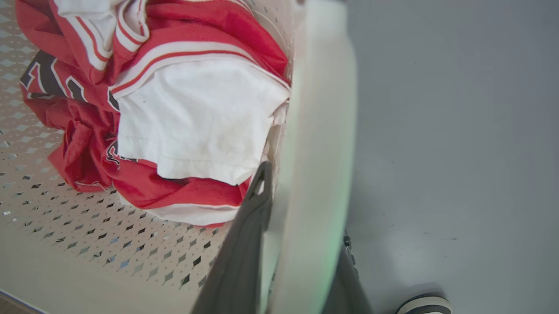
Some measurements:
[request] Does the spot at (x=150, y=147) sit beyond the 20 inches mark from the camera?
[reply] Nope
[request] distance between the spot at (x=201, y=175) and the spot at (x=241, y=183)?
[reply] Approx. 1.3 inches
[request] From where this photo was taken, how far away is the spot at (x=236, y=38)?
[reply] Approx. 6.0 inches
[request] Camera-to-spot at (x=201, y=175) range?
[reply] Approx. 6.8 inches
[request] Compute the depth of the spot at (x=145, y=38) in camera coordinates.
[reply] Approx. 6.0 inches
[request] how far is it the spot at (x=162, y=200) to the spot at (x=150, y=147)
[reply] Approx. 1.8 inches
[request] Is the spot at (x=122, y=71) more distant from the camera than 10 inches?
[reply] Nope
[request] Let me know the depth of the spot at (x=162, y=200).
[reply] Approx. 7.2 inches
